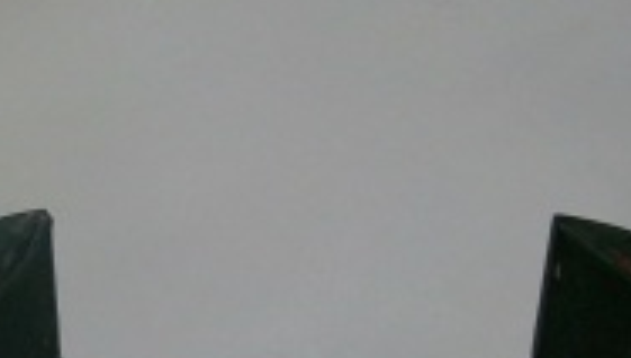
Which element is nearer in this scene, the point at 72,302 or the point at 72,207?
the point at 72,302

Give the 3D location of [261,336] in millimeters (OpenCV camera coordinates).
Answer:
(-18, 51, 237)

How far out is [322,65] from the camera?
367mm

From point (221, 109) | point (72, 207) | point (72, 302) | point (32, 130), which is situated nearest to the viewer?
point (72, 302)

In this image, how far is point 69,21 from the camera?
37.1cm

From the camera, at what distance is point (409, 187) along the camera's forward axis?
30.3 centimetres

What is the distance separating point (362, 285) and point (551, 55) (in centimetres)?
20.0

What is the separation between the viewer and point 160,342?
22.9cm

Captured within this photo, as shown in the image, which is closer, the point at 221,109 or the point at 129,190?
the point at 129,190

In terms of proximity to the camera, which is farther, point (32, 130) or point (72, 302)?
point (32, 130)

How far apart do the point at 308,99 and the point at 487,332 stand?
140mm

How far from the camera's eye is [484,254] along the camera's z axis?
0.28 meters

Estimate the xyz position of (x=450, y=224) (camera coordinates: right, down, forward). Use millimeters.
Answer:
(51, 18, 290)

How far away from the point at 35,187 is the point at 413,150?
0.16m

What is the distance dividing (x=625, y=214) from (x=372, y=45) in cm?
14.8

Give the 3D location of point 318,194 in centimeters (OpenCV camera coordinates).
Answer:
(0.0, 0.6, 29.4)

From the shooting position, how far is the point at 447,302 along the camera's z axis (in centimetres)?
25.9

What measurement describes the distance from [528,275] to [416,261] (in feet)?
0.13

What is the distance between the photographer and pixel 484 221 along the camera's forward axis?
11.56 inches

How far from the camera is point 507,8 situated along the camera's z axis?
0.43 m

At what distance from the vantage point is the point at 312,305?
24.9 cm

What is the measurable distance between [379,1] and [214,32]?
3.99 inches

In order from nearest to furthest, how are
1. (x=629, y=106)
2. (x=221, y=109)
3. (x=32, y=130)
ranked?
(x=32, y=130), (x=221, y=109), (x=629, y=106)
